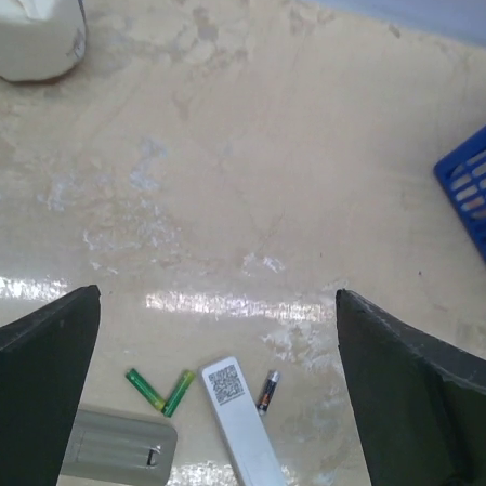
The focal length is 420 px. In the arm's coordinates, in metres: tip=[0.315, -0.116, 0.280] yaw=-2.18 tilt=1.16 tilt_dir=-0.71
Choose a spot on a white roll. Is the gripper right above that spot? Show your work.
White roll: pixel (11, 21)
Spot straight below the gripper: (156, 339)
Offset right in the picture ≈ -0.136 m
Offset up in the picture ≈ 0.230 m
Picture right, in the arm's axes = (cos(yaw), sin(yaw)) = (cos(-2.18), sin(-2.18)) = (-0.572, -0.820)
Picture up, in the arm's axes = (-sin(yaw), cos(yaw)) = (0.820, -0.572)
Move = offset right × picture right + offset up × picture up = -0.136 × (-0.572, -0.820) + 0.230 × (0.820, -0.572) = (0.266, -0.020) m
Goal = tip + move = (0.315, -0.116) + (0.266, -0.020) = (0.581, -0.136) m
Distance to move = √(0.266² + (-0.020)²) = 0.267 m
Lined up (within 0.02 m)? 0.267 ≥ 0.02, so no
